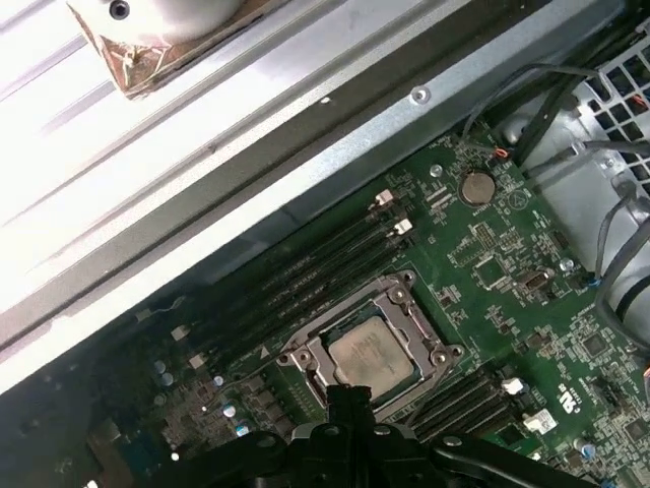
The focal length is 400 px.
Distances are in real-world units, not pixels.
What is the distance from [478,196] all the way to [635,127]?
0.097 m

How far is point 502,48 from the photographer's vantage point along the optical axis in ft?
0.353

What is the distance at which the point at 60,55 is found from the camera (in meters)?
0.294

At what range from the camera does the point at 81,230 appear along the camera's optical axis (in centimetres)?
28.6

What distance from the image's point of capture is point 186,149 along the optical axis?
28.5cm

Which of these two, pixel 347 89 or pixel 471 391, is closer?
pixel 347 89

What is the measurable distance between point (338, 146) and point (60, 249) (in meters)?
0.264

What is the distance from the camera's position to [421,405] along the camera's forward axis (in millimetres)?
250

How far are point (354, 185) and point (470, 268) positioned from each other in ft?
0.295

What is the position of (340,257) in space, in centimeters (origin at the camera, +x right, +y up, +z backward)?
(1.1, -0.6, -25.4)

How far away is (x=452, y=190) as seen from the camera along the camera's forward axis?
10.04 inches

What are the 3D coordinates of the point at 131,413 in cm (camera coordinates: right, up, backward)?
(-12.2, -10.5, -25.5)

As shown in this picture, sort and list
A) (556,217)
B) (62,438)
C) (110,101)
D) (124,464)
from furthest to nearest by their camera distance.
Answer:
(110,101), (556,217), (124,464), (62,438)

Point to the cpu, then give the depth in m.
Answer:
(371, 354), 0.246 m

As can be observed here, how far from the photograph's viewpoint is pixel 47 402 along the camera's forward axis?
0.612 ft

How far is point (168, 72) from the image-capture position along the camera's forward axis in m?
0.282

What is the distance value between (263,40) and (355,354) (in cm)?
22.5

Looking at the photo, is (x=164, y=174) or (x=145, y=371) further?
(x=164, y=174)
